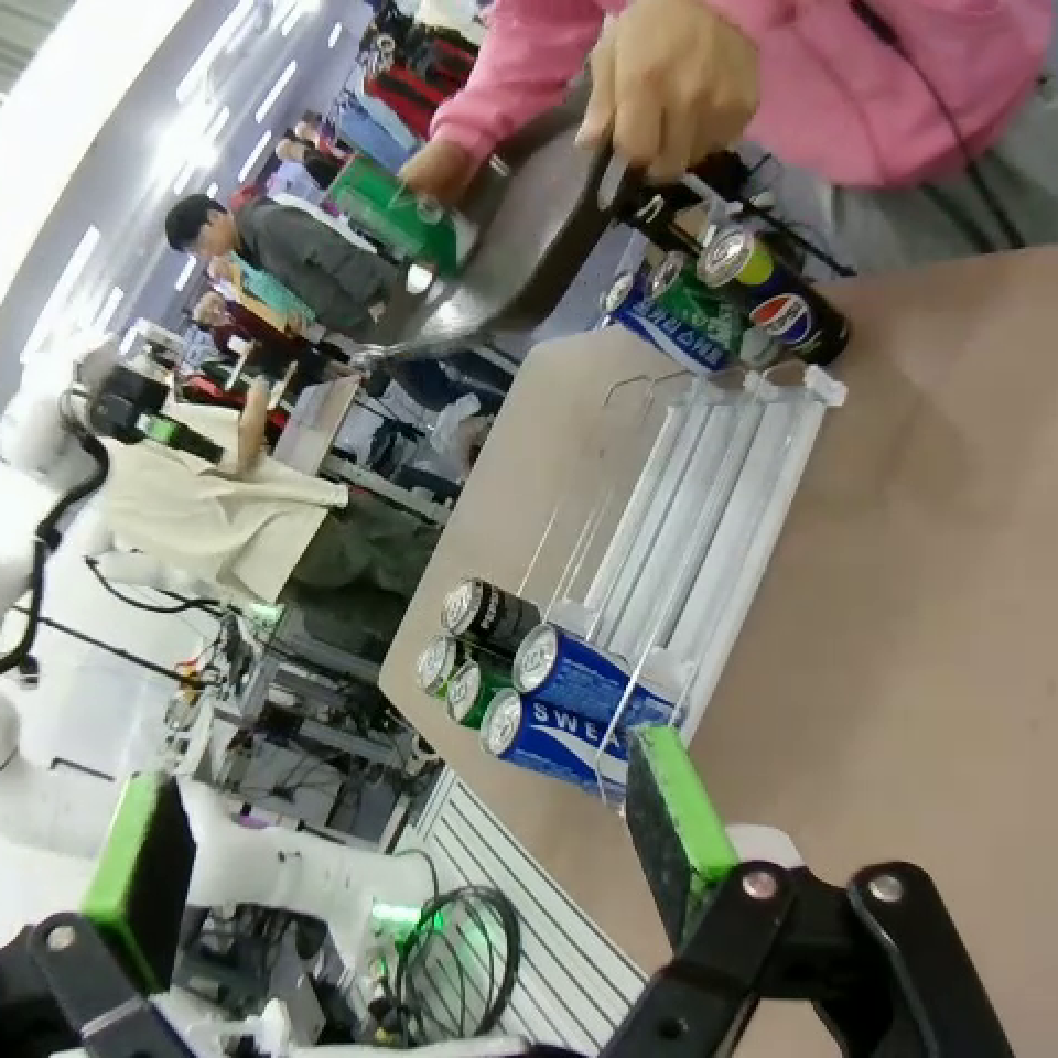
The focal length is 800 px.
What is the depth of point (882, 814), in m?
0.417
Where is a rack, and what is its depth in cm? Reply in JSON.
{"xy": [660, 583], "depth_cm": 69.8}
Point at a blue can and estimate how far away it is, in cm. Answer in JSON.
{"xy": [536, 737], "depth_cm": 55.4}
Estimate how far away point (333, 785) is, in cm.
353.4
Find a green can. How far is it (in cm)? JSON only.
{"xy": [477, 682], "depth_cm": 62.9}
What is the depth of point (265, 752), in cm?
342.1
